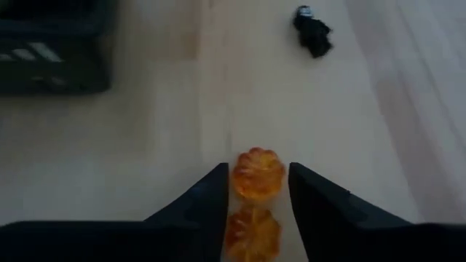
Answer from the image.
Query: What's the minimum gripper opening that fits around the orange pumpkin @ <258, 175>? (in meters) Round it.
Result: ~0.02 meters.
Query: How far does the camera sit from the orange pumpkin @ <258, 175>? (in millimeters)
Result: ~98 millimeters.
